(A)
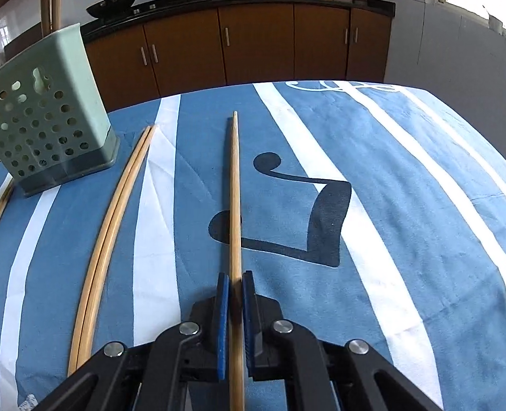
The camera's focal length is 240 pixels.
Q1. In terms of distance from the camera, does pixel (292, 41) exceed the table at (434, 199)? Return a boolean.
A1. True

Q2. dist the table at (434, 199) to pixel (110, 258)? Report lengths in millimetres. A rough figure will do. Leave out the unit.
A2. 264

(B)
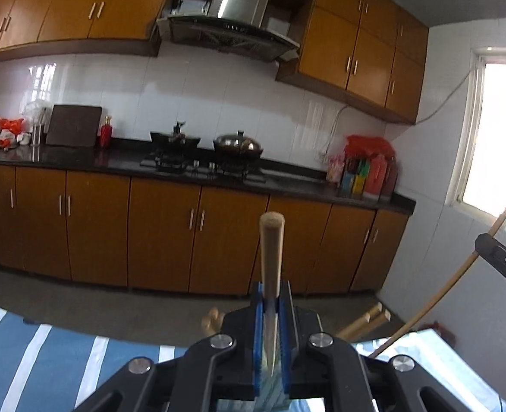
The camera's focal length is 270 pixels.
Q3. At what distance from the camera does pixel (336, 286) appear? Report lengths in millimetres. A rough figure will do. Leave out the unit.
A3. 1864

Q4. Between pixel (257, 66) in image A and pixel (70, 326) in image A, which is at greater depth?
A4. pixel (257, 66) in image A

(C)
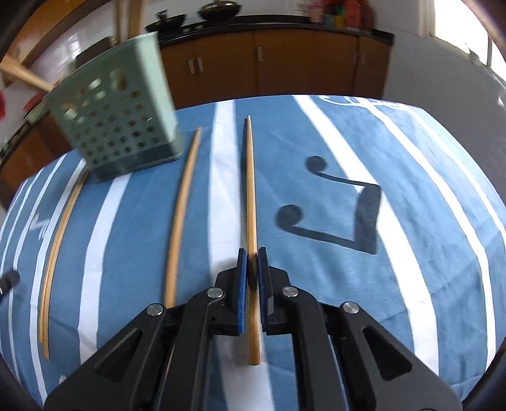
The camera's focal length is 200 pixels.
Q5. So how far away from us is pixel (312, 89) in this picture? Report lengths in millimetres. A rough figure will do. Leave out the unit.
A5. 1257

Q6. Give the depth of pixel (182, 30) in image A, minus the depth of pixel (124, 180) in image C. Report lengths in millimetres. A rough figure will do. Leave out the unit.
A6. 790

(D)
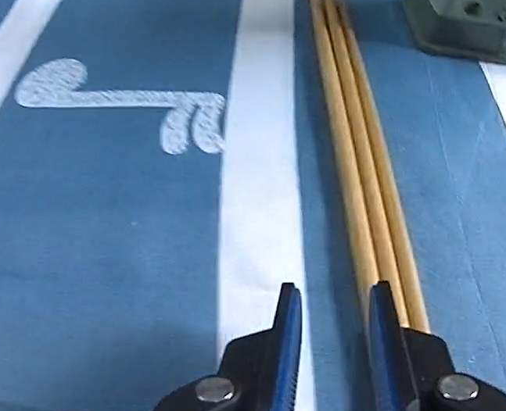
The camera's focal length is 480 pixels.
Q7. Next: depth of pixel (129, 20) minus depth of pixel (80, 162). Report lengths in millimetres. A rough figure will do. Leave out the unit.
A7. 53

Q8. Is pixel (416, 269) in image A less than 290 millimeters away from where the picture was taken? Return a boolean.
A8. True

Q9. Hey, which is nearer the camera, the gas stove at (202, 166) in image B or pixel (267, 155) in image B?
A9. gas stove at (202, 166) in image B

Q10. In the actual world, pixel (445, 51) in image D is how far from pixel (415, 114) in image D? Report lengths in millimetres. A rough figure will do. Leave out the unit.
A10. 57

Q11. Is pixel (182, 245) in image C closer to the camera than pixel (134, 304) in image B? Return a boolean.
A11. True

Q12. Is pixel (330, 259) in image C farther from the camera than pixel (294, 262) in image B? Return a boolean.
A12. False

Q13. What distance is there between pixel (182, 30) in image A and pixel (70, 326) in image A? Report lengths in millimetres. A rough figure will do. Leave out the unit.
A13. 1346

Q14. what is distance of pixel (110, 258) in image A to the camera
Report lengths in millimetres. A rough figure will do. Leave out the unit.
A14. 143

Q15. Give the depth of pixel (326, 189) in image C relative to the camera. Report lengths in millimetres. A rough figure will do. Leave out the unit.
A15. 168

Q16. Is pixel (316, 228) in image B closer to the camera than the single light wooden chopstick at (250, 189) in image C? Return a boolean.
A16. False

